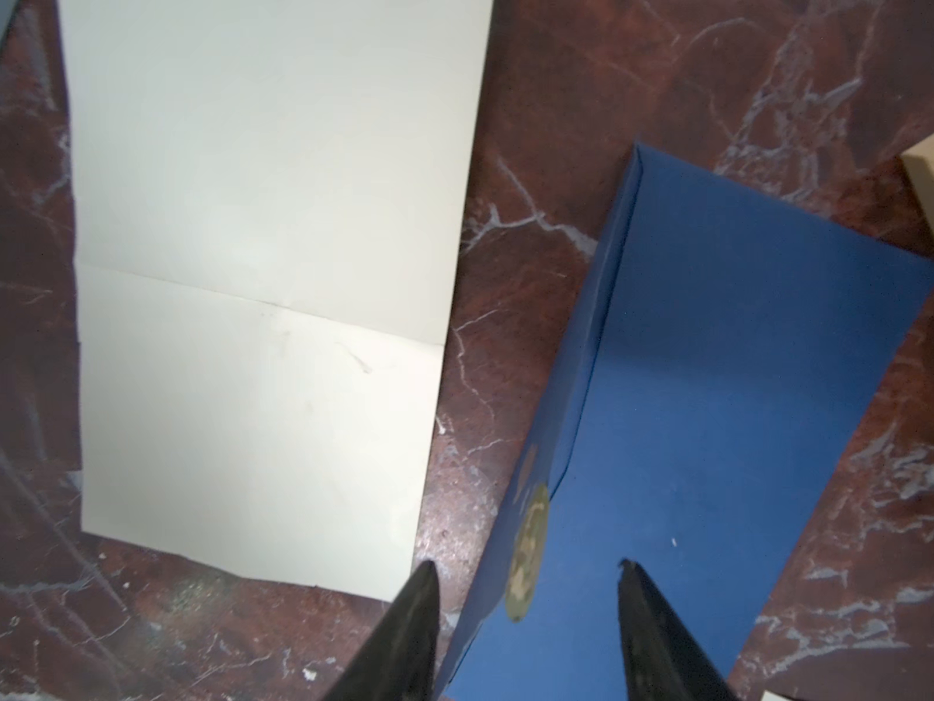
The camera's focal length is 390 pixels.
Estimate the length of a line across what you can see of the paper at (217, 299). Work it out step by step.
True size: about 14.4 cm
Edge pixels: (79, 299), (450, 299)
Size in the image = 450 - 79 = 371 px
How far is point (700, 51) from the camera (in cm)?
12.8
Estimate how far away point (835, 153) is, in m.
0.13
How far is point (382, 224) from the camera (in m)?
0.14
